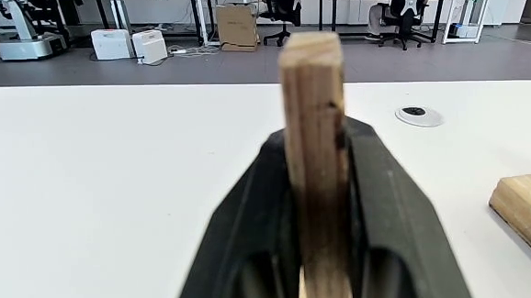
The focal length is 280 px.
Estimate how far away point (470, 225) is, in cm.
18.8
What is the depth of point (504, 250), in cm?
17.2
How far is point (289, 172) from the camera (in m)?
0.06
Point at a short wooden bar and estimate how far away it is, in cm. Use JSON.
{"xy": [314, 159], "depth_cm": 6.2}
